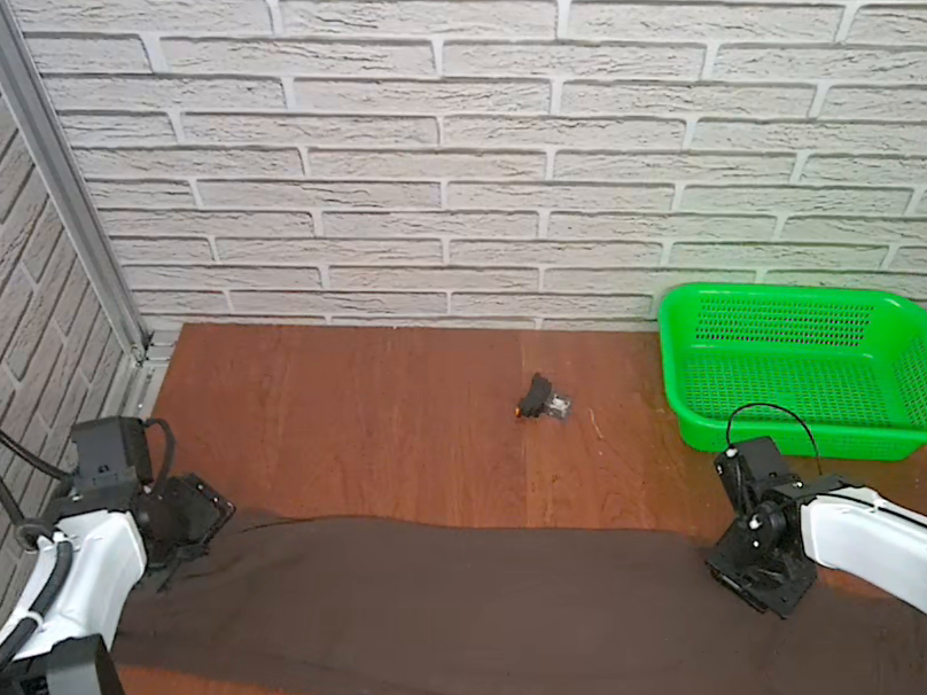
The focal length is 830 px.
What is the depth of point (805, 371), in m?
1.220
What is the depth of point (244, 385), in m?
1.180
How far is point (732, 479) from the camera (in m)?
0.828
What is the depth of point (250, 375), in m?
1.197
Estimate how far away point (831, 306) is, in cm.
120.1
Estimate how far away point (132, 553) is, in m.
0.621
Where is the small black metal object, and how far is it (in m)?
(539, 399), 1.155 m
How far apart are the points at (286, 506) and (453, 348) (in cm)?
35.2
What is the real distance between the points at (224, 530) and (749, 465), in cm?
52.8
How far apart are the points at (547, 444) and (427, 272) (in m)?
0.306
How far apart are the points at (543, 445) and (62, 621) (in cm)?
71.2
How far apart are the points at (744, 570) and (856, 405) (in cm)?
44.5
